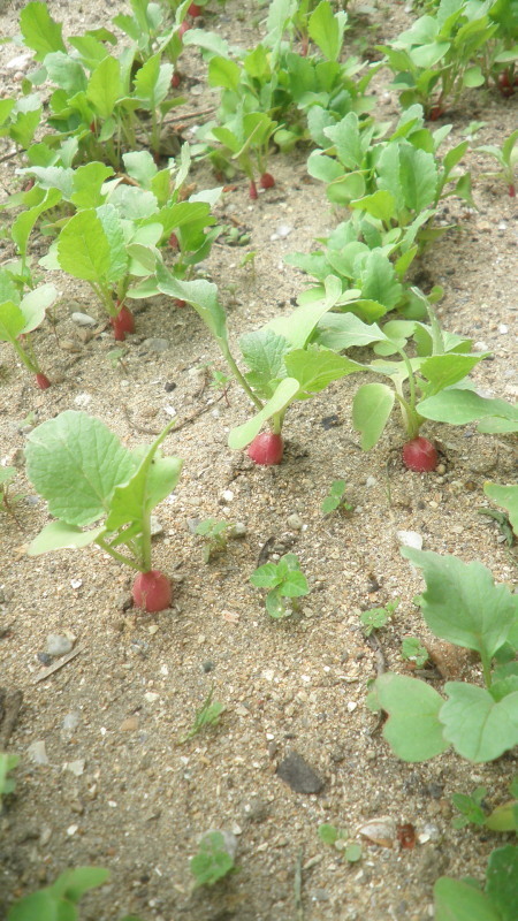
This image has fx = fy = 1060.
Input: Please tell me the depth of the radish leaf rosette at pixel [101, 495] as seen from the camera.
Output: Around 0.532 metres
Input: 0.18 metres wide hole, the radish leaf rosette at pixel [101, 495] pass or not
Output: Yep
Input: Is the radish plant at pixel [268, 360]'s width under 0.08 metres?
Output: Nope
Input: So how far is the radish plant at pixel [268, 360] from the radish leaf rosette at pixel [101, 495]?
Output: Around 0.130 metres
Input: Is the broad green leaf at pixel [76, 465] more than 0.12 metres in width?
Output: Nope
